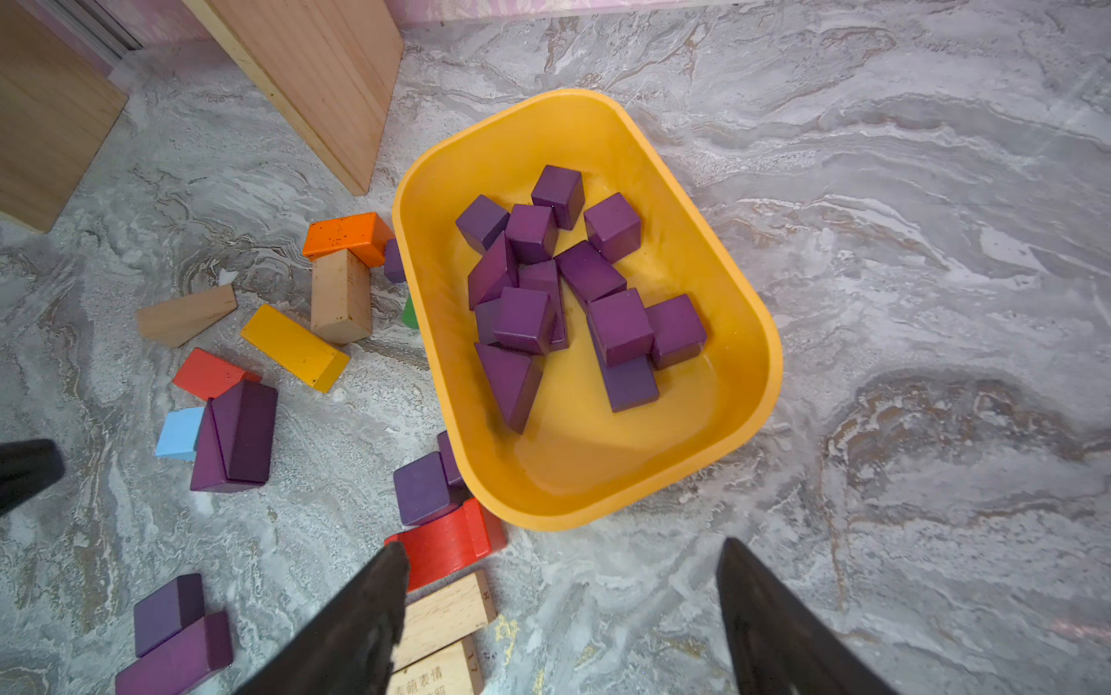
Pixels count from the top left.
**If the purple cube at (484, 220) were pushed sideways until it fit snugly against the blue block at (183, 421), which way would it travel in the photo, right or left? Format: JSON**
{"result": "left"}

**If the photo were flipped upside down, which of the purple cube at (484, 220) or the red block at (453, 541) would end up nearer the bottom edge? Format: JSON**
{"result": "the purple cube"}

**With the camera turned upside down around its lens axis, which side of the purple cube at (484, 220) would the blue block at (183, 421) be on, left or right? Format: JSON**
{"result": "right"}

